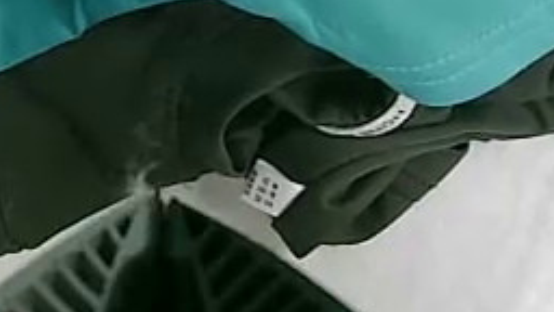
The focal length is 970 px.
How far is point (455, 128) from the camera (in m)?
0.258
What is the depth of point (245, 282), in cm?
11.4
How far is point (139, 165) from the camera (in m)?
0.265
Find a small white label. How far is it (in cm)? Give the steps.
Pixel: (271, 193)
Opposite edges: (246, 175), (290, 203)
Span in pixels = sqrt((290 - 246)^2 + (203 - 175)^2) = 52 px
True span ≈ 1.4 cm
Depth = focal length * true span / span in pixels = 970 * 1.4 / 52 = 26.1 cm
